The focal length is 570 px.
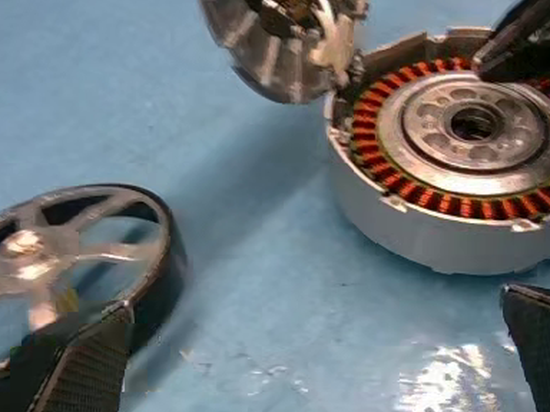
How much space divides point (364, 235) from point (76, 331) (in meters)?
0.120

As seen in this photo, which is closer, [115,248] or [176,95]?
[115,248]

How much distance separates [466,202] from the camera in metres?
0.158

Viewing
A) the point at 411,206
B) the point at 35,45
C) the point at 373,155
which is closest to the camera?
the point at 411,206

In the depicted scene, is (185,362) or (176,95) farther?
(176,95)

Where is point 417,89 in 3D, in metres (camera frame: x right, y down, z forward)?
(0.047, -0.038, 0.189)

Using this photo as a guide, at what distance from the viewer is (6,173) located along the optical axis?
0.221m

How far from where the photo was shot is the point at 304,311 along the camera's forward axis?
170 mm

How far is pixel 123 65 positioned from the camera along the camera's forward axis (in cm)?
26.0

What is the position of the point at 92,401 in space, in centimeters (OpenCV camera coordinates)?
(-2.8, 3.0, 8.3)

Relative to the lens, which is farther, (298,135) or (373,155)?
(298,135)

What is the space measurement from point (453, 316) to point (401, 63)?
9.2cm

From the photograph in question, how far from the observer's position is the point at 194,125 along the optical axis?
0.229 m

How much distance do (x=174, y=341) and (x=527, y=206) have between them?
4.22 inches

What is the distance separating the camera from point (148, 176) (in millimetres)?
212

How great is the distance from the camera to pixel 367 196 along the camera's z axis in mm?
161

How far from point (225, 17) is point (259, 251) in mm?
76

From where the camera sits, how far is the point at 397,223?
0.515 ft

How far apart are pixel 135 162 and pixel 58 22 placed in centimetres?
12.1

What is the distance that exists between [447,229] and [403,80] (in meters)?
0.069

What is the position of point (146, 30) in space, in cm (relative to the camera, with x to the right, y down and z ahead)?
(-6.2, -8.5, 27.7)

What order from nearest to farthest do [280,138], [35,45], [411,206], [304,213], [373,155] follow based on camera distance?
[411,206], [373,155], [304,213], [280,138], [35,45]

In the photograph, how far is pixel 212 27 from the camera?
13.6 centimetres
